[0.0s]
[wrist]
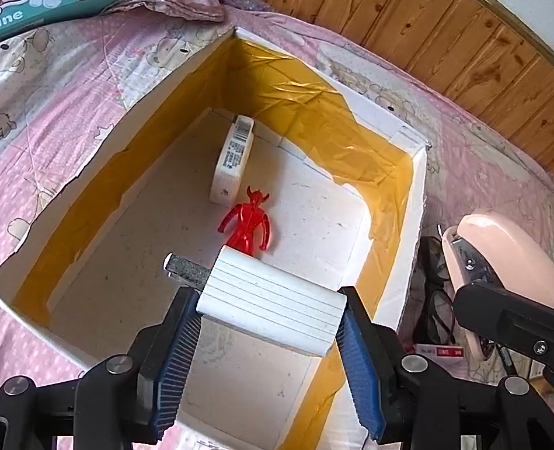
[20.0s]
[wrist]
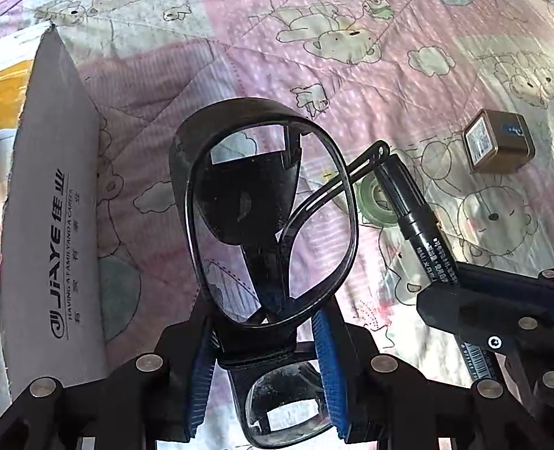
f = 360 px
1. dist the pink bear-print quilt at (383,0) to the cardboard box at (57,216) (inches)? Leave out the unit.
17.1
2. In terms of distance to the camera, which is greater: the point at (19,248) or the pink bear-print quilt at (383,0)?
pink bear-print quilt at (383,0)
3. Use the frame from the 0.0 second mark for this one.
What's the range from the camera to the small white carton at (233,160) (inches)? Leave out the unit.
12.4
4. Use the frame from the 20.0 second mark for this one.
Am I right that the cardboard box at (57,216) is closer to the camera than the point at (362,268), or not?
Yes
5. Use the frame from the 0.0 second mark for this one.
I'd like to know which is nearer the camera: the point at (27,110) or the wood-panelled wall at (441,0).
point at (27,110)
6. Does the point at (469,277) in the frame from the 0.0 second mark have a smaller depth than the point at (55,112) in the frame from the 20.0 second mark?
Yes
